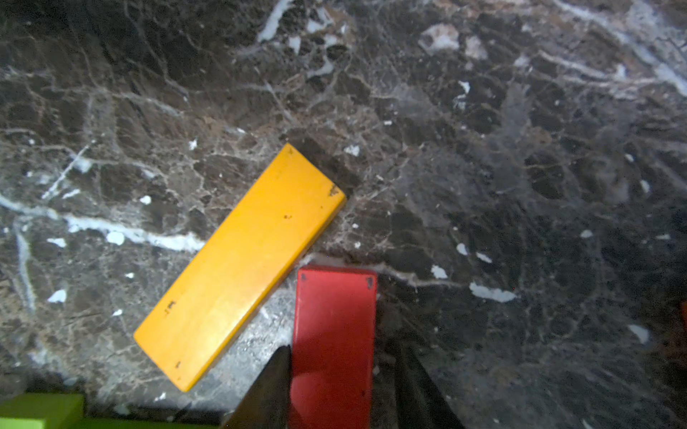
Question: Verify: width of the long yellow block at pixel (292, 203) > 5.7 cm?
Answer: Nope

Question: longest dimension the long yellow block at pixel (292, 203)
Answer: 8.9 cm

